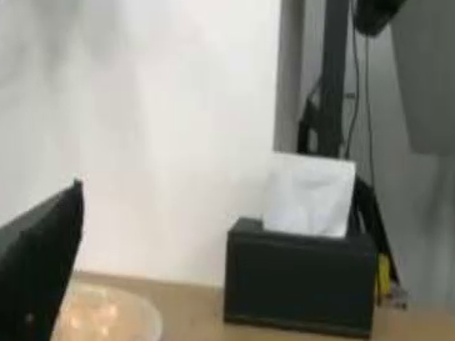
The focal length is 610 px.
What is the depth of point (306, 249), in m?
0.79
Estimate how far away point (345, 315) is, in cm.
79.2
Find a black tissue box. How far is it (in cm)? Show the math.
Location: (291, 281)
Opposite edges: (226, 269), (374, 287)
Size in the image = sqrt((374 - 226)**2 + (287 - 269)**2) = 149 px
Actual size ~ 19.3 cm
Distance = focal length * actual size / size in the image = 610 * 19.3 / 149 = 79.0 cm
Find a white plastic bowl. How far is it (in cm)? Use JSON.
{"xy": [108, 331], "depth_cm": 59.1}
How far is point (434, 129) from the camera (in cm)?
210.8
